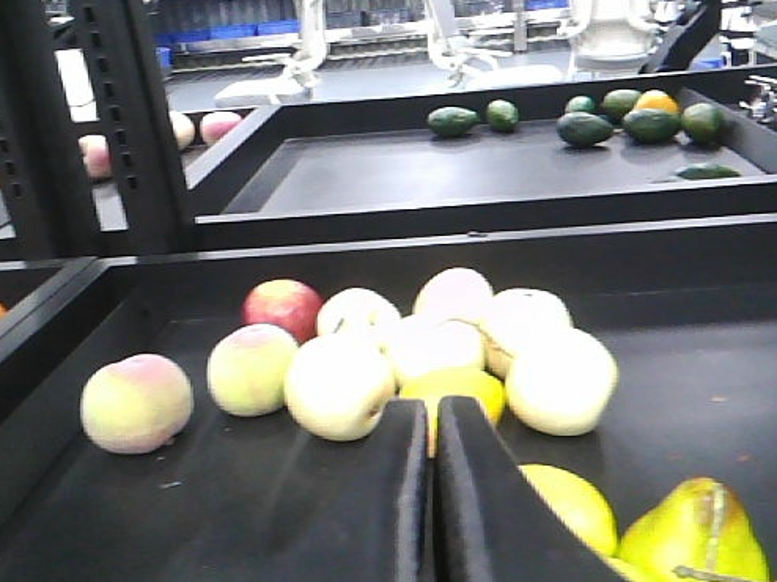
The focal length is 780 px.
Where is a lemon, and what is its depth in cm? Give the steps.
Position in the image: (571, 496)
Opposite edges: (539, 464), (617, 542)
Span in pixels = sqrt((617 - 539)**2 + (542 - 464)**2) = 110 px
Actual span ~ 6.2 cm
Depth = focal length * actual span / span in pixels = 780 * 6.2 / 110 = 44.0 cm
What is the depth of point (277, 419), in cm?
66.1
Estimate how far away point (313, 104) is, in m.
1.600
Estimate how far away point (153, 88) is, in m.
0.854
